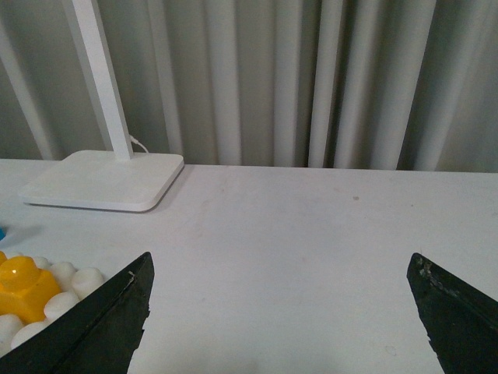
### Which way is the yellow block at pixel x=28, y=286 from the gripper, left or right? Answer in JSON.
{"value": "left"}

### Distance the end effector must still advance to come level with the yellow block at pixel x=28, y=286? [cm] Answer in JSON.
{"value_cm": 11.0}

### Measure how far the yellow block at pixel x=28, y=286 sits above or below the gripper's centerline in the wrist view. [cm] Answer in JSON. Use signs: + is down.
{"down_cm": 13.3}

